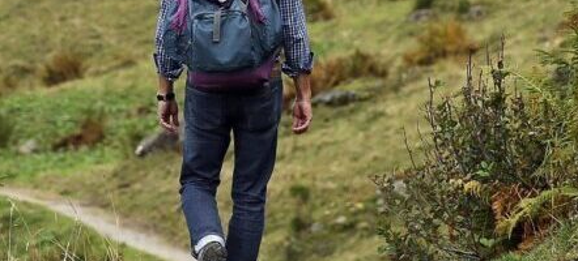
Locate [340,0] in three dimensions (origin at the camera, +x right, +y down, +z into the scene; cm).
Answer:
(119, -300, 6200)

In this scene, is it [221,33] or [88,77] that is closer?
[221,33]

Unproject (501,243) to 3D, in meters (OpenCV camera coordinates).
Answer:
(1.18, 0.63, 14.96)

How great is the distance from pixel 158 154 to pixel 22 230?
298 inches

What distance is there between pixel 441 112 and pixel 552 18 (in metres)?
23.7

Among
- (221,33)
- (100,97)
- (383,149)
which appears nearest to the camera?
(221,33)

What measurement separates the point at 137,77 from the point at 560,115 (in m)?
39.5

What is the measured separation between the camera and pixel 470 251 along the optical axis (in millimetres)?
15225

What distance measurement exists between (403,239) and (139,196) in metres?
21.6

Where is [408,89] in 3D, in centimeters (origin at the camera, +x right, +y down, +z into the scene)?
(167, -57, 3750)

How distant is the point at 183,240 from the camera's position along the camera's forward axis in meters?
33.2

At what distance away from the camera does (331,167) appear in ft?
109

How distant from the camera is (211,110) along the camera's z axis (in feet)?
45.2

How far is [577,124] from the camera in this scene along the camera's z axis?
46.4ft

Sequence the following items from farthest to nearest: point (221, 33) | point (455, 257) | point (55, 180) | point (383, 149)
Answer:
point (55, 180), point (383, 149), point (455, 257), point (221, 33)

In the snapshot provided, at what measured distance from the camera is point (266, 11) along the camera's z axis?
42.8 feet

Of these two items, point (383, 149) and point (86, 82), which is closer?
point (383, 149)

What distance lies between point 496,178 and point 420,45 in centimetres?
2666

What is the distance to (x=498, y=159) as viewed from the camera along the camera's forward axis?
606 inches

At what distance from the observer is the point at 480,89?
16.3m

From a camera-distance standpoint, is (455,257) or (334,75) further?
(334,75)

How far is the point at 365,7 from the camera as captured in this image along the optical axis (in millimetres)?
57224

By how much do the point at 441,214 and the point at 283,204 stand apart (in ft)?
56.4
